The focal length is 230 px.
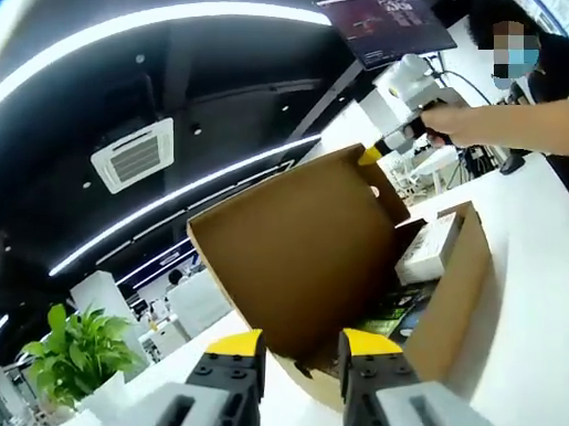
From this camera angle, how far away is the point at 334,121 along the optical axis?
5226mm

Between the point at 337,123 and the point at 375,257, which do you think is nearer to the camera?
the point at 375,257

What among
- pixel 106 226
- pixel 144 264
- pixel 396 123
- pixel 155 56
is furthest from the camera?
pixel 144 264

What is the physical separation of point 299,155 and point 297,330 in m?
5.710

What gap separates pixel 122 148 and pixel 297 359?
2.487 meters

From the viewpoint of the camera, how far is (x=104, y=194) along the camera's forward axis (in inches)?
98.68

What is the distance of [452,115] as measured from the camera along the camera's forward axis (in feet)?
0.762

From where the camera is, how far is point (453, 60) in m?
2.444

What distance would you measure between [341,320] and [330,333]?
2.3 centimetres

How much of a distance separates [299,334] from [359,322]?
7.0cm

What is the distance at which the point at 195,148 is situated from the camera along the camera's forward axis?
331.3cm

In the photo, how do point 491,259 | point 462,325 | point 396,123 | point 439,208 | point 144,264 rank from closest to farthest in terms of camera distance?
point 462,325 < point 491,259 < point 439,208 < point 396,123 < point 144,264

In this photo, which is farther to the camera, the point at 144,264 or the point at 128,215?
the point at 144,264

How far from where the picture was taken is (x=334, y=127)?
524.7 centimetres

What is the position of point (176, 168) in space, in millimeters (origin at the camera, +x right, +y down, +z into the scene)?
(-1730, -735, 3395)

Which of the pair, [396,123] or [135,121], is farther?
[396,123]

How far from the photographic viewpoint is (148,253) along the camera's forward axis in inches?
203.26

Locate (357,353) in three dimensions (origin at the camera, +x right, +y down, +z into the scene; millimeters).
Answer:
(30, 58, 80)

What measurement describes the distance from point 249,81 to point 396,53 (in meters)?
2.521

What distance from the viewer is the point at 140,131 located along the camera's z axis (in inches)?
74.63

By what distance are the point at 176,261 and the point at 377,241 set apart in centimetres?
582.3

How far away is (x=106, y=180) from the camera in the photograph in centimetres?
205.8

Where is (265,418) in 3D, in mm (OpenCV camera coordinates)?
(-30, 268, 215)
